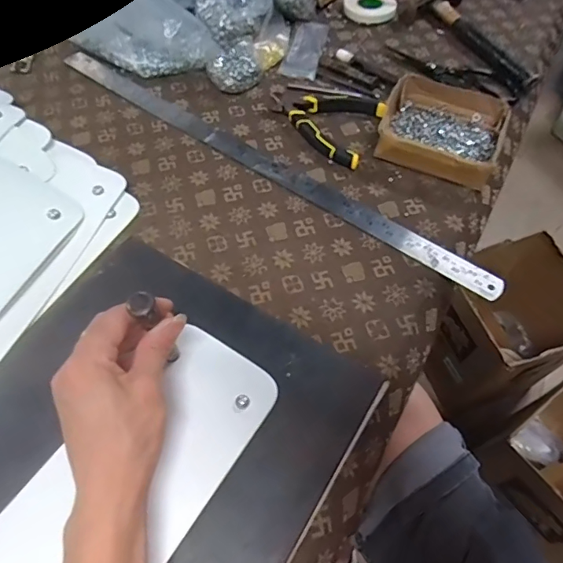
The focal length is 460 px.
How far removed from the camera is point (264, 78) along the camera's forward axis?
62.8 cm

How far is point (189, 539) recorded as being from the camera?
33.1 cm

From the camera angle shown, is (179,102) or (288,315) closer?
(288,315)

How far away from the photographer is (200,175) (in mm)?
531

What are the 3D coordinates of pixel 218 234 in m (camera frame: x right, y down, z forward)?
(-0.067, -0.050, 0.489)

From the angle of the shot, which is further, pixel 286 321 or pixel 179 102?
pixel 179 102

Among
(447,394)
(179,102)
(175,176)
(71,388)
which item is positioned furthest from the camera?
(447,394)

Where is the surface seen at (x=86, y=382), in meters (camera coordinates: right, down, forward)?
(-0.126, 0.065, 0.297)

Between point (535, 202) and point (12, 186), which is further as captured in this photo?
point (535, 202)

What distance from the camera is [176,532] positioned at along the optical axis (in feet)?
1.086

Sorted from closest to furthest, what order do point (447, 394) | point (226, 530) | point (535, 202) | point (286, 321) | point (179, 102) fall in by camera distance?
1. point (226, 530)
2. point (286, 321)
3. point (179, 102)
4. point (447, 394)
5. point (535, 202)

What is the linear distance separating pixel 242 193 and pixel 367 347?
223 millimetres

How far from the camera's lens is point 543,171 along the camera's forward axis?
1.546 metres

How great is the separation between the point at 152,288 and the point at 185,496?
0.185m

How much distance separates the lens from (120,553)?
26.7cm

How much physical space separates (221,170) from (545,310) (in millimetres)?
856

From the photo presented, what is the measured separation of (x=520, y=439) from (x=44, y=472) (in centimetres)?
99.3

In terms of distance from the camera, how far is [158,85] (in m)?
0.610

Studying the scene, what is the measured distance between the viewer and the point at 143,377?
32.5cm

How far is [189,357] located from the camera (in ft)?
1.317

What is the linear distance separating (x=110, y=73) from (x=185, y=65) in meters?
0.102

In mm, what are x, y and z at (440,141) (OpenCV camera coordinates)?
(192, -169, 555)

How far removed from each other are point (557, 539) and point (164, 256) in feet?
2.694
